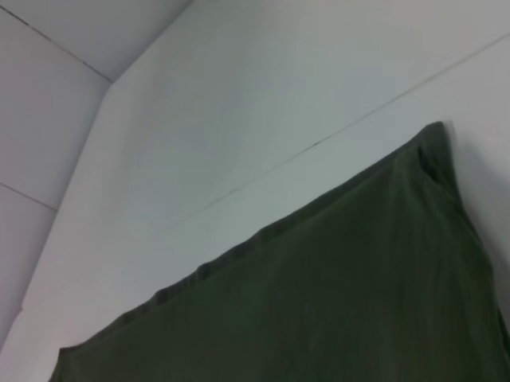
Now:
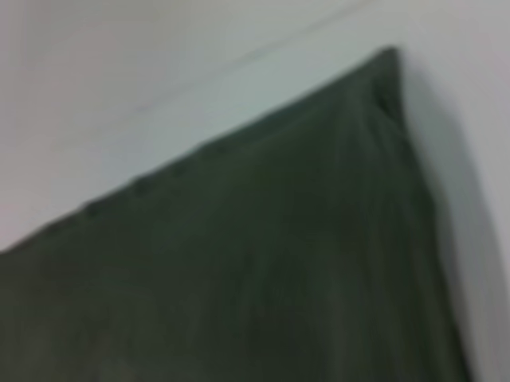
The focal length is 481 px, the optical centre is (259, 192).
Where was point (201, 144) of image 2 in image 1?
[261, 228]
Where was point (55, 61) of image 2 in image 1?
[148, 170]
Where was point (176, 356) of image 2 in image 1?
out of view
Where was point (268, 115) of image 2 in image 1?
[322, 196]
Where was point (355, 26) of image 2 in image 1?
[403, 109]
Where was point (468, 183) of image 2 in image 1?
out of view
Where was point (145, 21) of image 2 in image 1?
[223, 129]
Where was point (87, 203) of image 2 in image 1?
[158, 291]
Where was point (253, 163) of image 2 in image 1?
[307, 241]
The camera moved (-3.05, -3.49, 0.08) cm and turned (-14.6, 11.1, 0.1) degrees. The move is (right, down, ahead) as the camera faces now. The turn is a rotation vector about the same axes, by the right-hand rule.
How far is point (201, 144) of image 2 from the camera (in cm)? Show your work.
Match in image 1: (261, 228)
Lens distortion: small
With the camera's turn undone = (261, 228) rotated by (14.6, -11.1, -0.1) degrees = (166, 104)
Parallax in y = 104 - 144 = -40 px
Pixels from centre = 104 - 192 = -88 px
Depth = (focal length * move down - pixels from centre * move ahead) / parallax = (481 * (-3.49) - (-88) * 0.08) / (-40) = (-1678.69 - (-7.04)) / (-40) = -1671.65 / (-40) = 41.8 cm
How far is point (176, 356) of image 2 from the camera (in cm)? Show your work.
Match in image 1: out of view, so can't triangulate
Depth: about 35.1 cm
